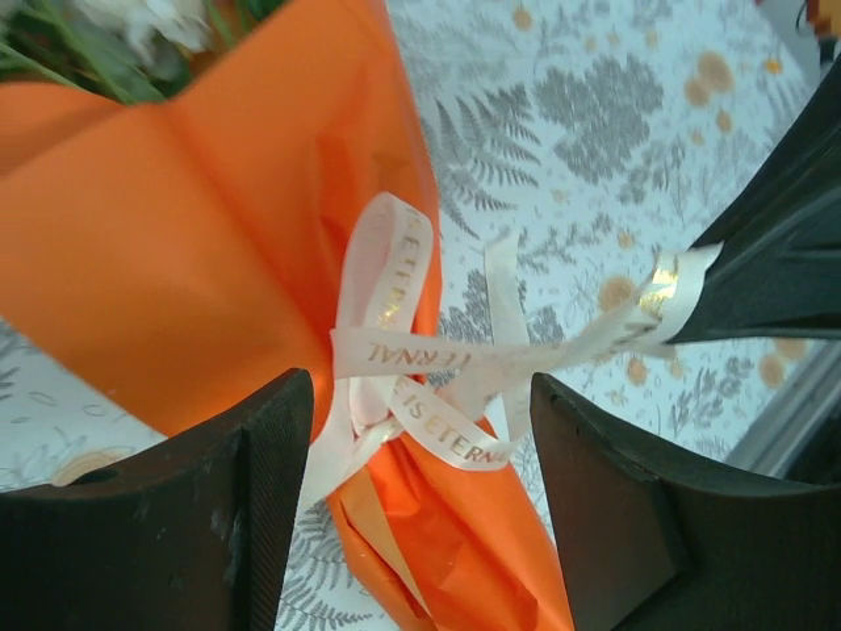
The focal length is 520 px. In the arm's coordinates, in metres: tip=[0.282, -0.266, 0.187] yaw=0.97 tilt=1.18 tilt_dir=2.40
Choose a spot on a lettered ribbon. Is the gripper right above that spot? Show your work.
Lettered ribbon: pixel (381, 404)
Where the gripper would land: (347, 417)
Gap right in the image ≈ 0.017 m
Gap up in the image ≈ 0.008 m
Image right, in the arm's axes = (cos(yaw), sin(yaw)) = (cos(0.97), sin(0.97)) = (0.565, 0.825)
Image up, in the arm's axes = (-sin(yaw), cos(yaw)) = (-0.825, 0.565)
Move = gap right × image right + gap up × image up = 0.017 × (0.565, 0.825) + 0.008 × (-0.825, 0.565) = (0.003, 0.019) m
New position = tip + move = (0.282, -0.266) + (0.003, 0.019) = (0.285, -0.247) m
Distance to move = √(0.003² + 0.019²) = 0.019 m
Lined up (within 0.02 m)? 0.019 < 0.02, so yes
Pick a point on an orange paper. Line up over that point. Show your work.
Orange paper: pixel (176, 233)
Where the gripper would land: (347, 417)
Gap right in the image ≈ -0.082 m
Gap up in the image ≈ 0.070 m
Image right, in the arm's axes = (cos(yaw), sin(yaw)) = (cos(0.97), sin(0.97)) = (0.565, 0.825)
Image up, in the arm's axes = (-sin(yaw), cos(yaw)) = (-0.825, 0.565)
Move = gap right × image right + gap up × image up = -0.082 × (0.565, 0.825) + 0.070 × (-0.825, 0.565) = (-0.104, -0.028) m
New position = tip + move = (0.282, -0.266) + (-0.104, -0.028) = (0.178, -0.294) m
Distance to move = √((-0.104)² + (-0.028)²) = 0.108 m
Lined up before moving (within 0.02 m)? 0.108 ≥ 0.02, so no
